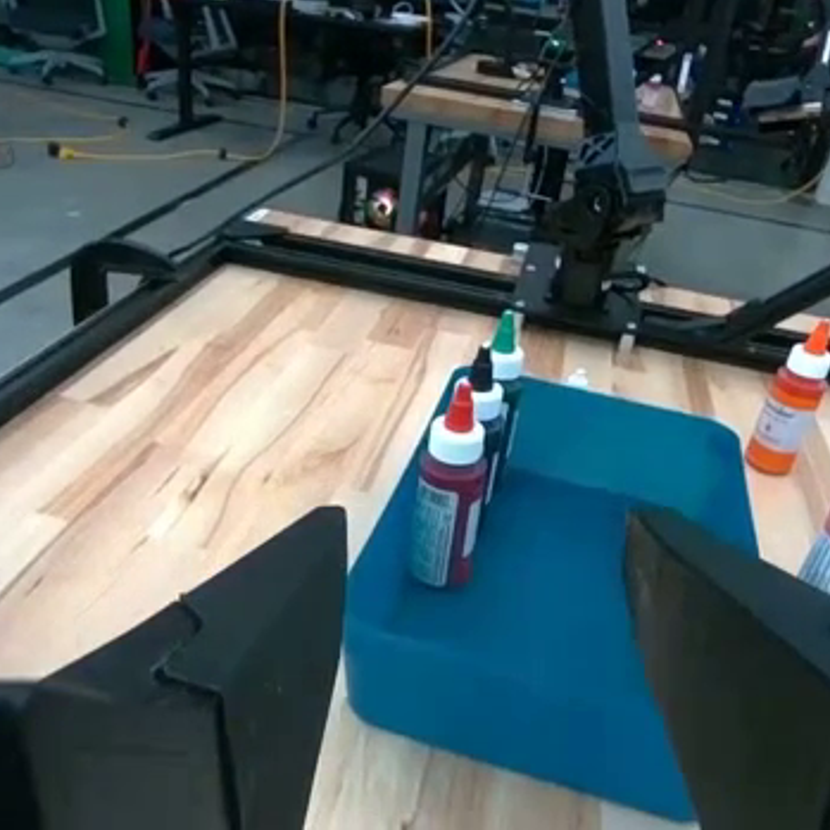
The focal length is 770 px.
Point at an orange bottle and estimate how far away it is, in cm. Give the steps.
Pixel: (788, 415)
Endpoints: (764, 473), (826, 321)
Apparent size = √((826 - 764)² + (473 - 321)²) = 164 px
True size ≈ 12.1 cm
Distance = focal length · true size / apparent size = 770 · 12.1 / 164 = 56.8 cm
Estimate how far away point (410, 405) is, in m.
0.604
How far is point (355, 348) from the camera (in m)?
0.673
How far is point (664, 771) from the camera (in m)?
0.309
